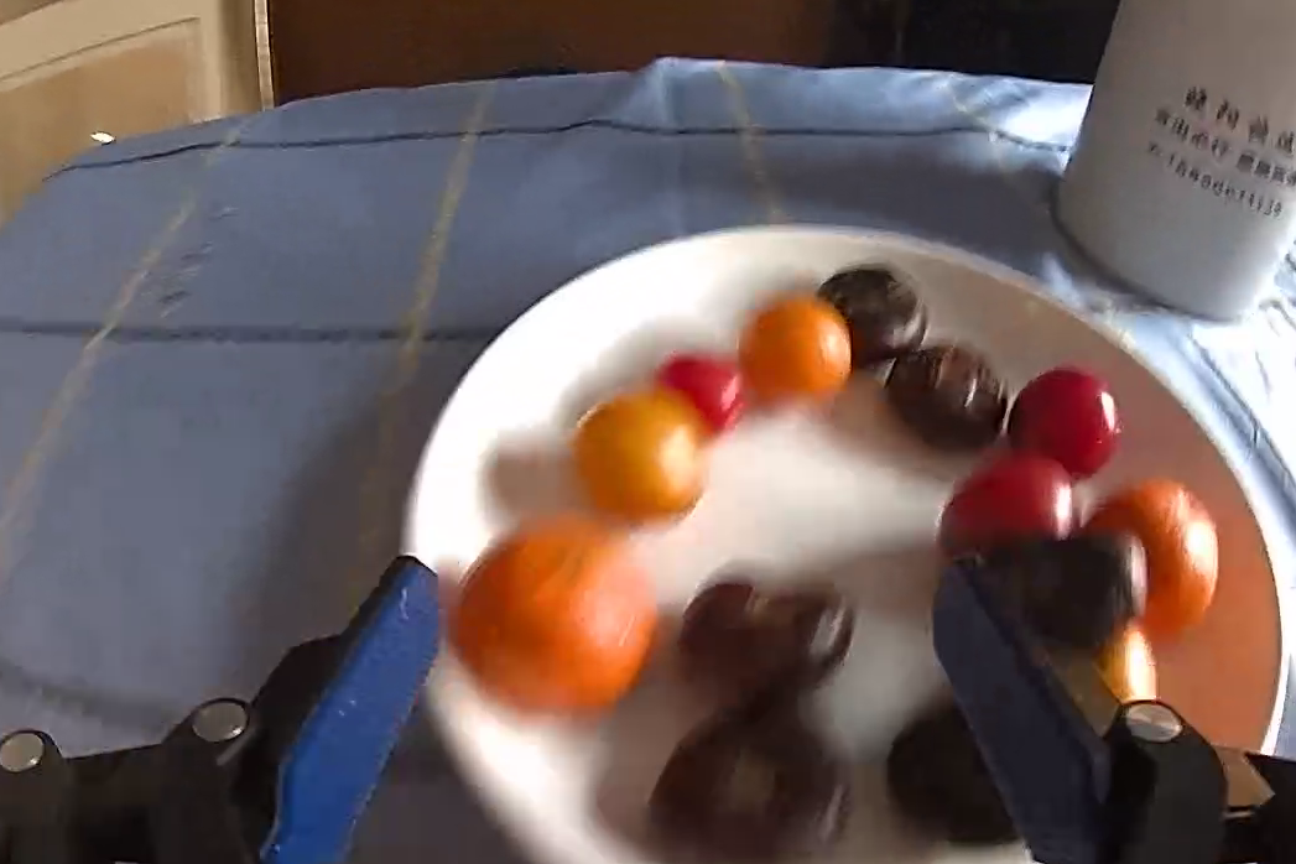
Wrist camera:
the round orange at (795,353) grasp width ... 0.04 m
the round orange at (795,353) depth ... 0.24 m
